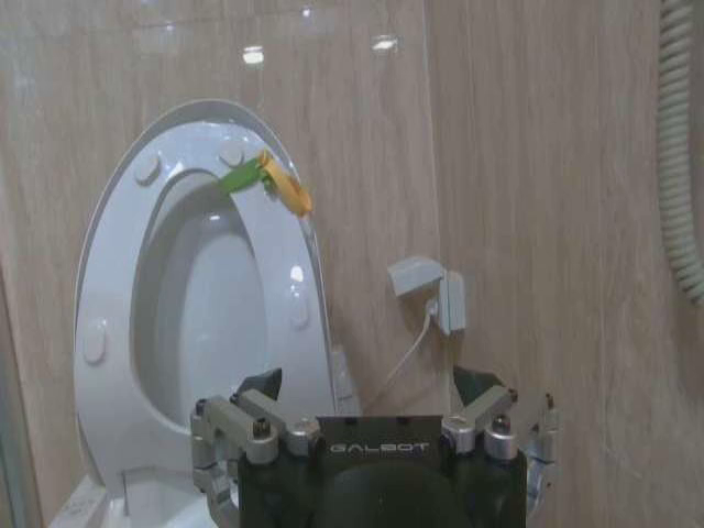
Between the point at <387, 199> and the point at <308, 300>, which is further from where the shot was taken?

The point at <387, 199>.

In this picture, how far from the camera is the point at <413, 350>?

37 inches.

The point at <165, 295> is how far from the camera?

24 inches.

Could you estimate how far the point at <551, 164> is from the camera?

18 inches.

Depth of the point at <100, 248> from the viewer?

21 inches.

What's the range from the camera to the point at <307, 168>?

36 inches.

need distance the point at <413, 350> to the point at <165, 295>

23 inches.

